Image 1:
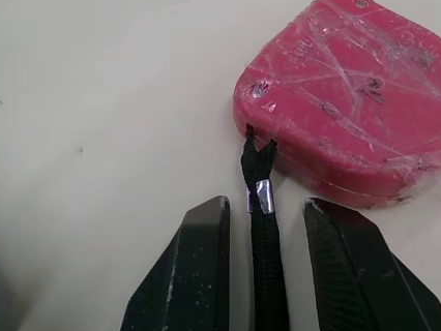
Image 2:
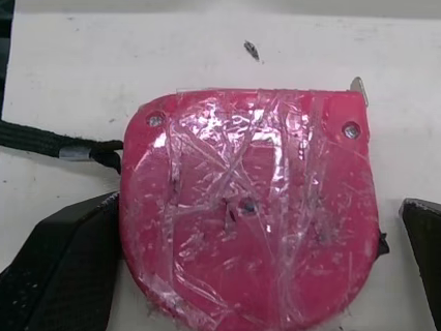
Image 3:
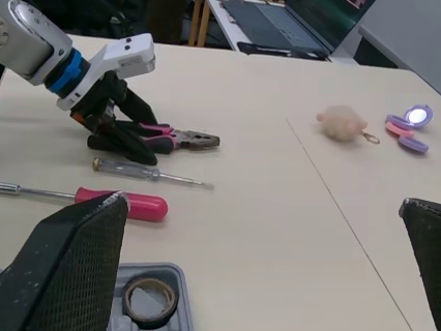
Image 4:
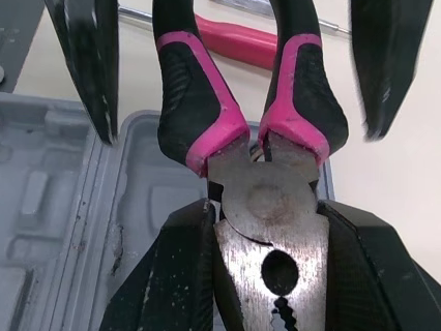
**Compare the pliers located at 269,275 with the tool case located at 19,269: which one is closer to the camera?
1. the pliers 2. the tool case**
1.

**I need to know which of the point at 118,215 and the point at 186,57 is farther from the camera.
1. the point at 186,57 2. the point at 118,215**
2.

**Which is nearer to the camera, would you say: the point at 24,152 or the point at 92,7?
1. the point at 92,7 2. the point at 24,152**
1.

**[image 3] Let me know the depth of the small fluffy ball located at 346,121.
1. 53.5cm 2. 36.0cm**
1.

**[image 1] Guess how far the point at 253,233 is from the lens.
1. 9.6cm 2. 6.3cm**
1.

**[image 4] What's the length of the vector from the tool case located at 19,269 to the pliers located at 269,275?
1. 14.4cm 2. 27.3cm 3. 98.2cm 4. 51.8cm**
1.

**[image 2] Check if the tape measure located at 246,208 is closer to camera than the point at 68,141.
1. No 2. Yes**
2.

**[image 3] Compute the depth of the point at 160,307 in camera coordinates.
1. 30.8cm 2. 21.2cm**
1.

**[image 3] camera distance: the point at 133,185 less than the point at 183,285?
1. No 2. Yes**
1.

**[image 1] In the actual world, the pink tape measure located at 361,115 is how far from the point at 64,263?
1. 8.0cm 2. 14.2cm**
1.

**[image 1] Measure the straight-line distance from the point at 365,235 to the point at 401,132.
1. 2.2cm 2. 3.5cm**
2.

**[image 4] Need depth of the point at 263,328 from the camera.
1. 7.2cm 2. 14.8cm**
1.

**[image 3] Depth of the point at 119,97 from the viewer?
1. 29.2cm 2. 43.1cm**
2.

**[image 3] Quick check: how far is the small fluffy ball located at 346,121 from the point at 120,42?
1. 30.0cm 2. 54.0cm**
1.

